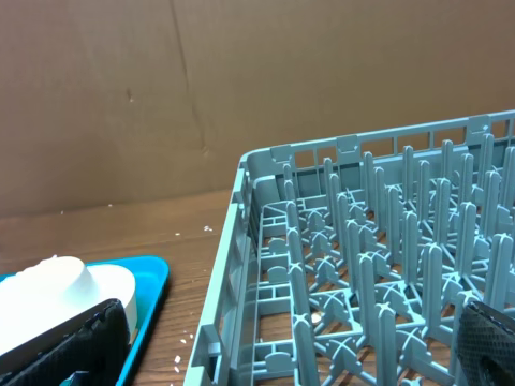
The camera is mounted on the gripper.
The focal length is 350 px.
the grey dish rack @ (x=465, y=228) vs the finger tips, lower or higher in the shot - higher
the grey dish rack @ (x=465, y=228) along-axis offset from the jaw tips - 20.2 centimetres
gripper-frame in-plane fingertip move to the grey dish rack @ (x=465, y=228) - right: 15.6 centimetres, down: 9.0 centimetres
